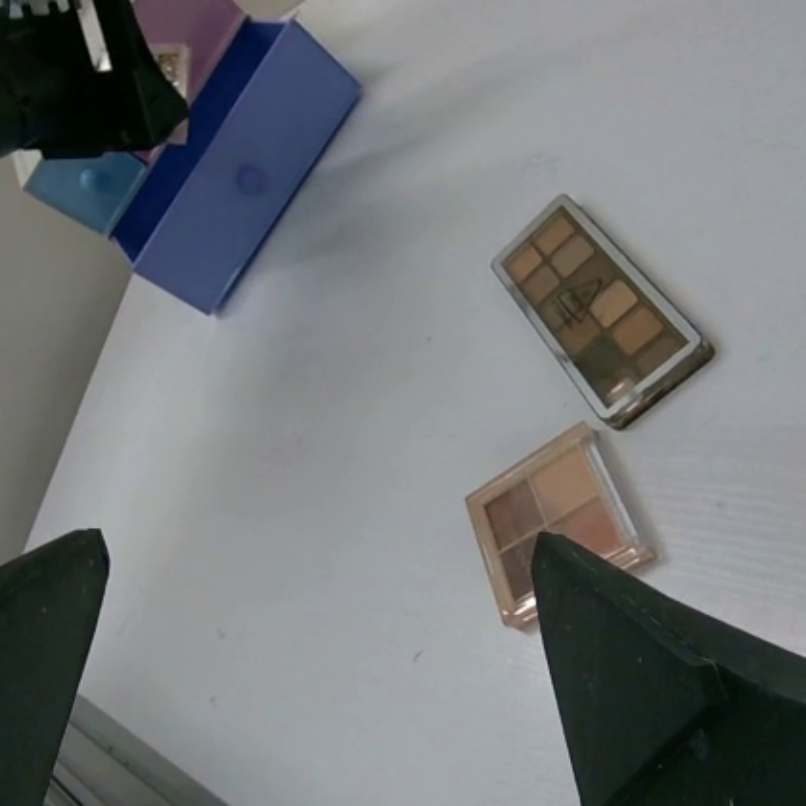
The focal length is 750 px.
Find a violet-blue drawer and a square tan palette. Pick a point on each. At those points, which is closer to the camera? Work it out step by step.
Violet-blue drawer: pixel (274, 104), depth ≈ 57.1 cm
Square tan palette: pixel (559, 492), depth ≈ 32.1 cm
Depths: 32.1 < 57.1
Closer: square tan palette
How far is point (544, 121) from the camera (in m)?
0.43
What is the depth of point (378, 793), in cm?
34.3
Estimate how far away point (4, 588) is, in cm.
11.1
